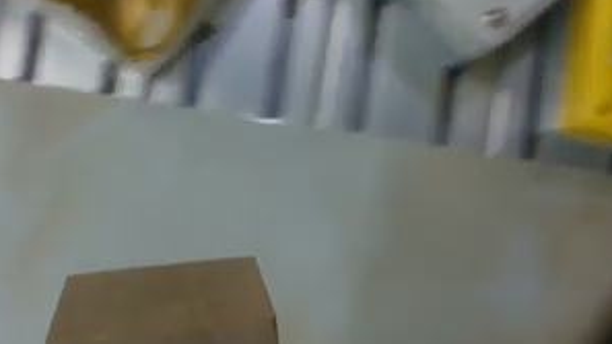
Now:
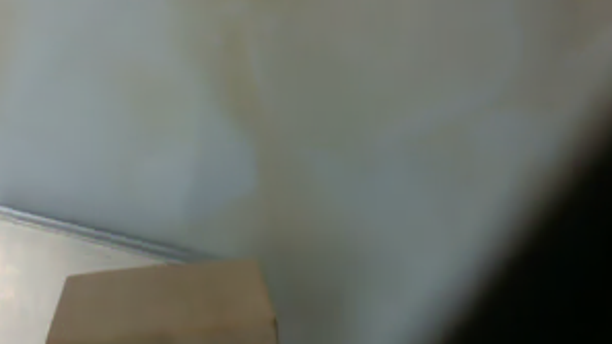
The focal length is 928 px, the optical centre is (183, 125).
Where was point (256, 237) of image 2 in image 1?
out of view
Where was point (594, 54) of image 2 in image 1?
[55, 153]
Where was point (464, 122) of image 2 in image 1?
out of view
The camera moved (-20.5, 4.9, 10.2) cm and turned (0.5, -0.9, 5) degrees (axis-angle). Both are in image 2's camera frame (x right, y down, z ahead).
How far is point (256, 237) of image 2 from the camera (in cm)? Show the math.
In image 1: out of view, so can't triangulate
Depth ≈ 34.9 cm
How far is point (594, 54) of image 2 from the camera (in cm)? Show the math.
In image 1: (55, 153)
Lens distortion: small
With the camera's turn undone = (55, 153) rotated by (-0.5, 0.9, -5) degrees = (73, 171)
Parallax in x = 73 − 594 = -521 px
Pixels from centre = 73 − 183 = -110 px
Depth = (focal length × move right − pixels from centre × move ahead) / parallax = (928 × (-20.5) − (-110) × 10.2) / (-521) = (-19024 − (-1122)) / (-521) = -17902 / (-521) = 34.4 cm
